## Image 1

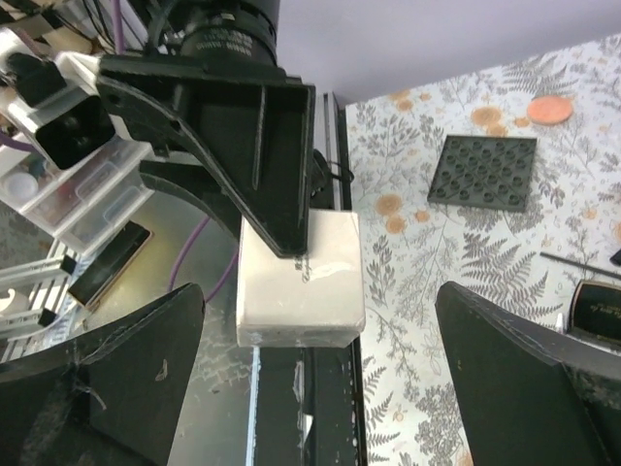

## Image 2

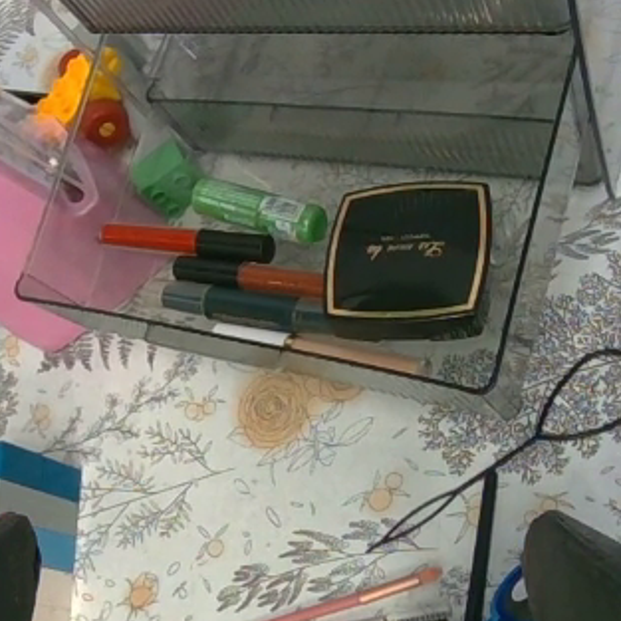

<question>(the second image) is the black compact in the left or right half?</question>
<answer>Right.</answer>
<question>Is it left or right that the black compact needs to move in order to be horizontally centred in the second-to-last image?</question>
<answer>Left.</answer>
